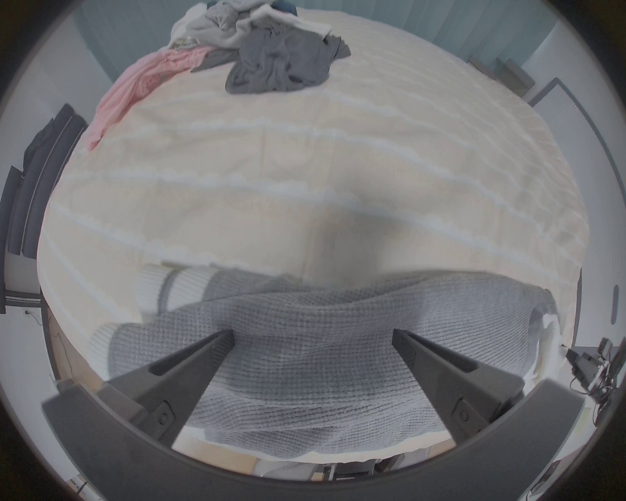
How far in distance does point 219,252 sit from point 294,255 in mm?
64

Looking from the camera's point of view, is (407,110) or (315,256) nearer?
(315,256)

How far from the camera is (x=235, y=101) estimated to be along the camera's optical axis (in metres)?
0.16

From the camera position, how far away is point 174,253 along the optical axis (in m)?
0.13

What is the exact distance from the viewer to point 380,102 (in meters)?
0.18

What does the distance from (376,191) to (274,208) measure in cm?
9.5

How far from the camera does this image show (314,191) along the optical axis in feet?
0.47

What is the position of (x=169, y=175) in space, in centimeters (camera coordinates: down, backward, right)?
(-8.1, -14.1, -15.5)

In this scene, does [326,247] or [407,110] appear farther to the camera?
[407,110]

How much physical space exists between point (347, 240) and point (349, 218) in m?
0.02

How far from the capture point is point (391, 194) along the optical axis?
0.15 metres

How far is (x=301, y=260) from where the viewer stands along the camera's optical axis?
0.14 metres

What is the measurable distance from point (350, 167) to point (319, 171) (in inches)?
1.21

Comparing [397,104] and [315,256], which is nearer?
[315,256]

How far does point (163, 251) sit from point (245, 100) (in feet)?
0.67

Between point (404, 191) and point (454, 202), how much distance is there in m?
0.07

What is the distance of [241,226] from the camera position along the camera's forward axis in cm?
13.6

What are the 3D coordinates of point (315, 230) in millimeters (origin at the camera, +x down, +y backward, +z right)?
(-16, -139, 3)

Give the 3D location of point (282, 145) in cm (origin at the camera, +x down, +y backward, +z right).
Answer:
(-10.4, -15.2, -2.9)

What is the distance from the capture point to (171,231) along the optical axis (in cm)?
13.2

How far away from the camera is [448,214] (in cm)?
15.0
